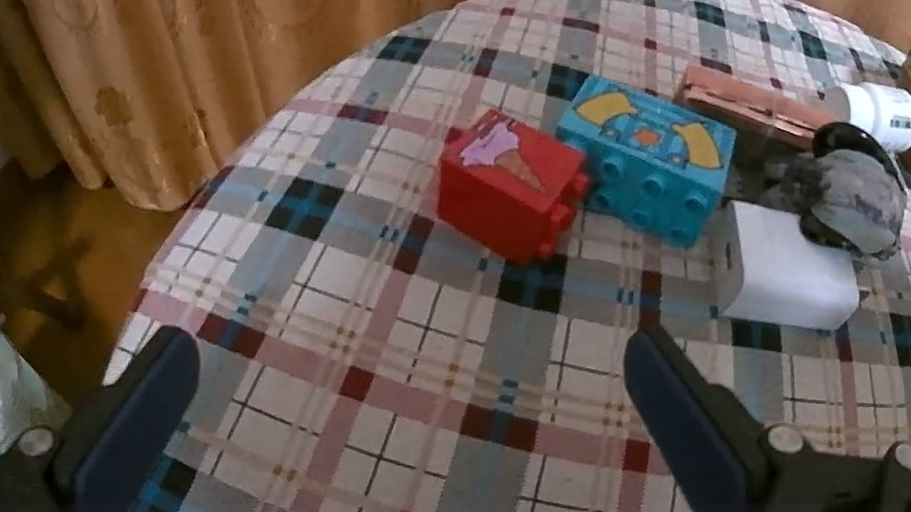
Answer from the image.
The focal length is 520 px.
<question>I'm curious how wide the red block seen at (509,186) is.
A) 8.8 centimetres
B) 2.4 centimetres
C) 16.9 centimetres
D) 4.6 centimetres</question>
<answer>D</answer>
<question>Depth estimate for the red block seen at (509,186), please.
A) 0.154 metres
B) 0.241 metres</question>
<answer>A</answer>
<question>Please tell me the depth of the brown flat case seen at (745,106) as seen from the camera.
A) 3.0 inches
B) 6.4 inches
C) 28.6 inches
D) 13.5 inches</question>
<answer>B</answer>
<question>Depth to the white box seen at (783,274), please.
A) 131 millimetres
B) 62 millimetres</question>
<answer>A</answer>
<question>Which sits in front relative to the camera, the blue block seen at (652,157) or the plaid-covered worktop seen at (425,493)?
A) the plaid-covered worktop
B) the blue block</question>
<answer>A</answer>
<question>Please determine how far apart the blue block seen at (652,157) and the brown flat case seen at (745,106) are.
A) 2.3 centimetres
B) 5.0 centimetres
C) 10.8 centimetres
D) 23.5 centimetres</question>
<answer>B</answer>
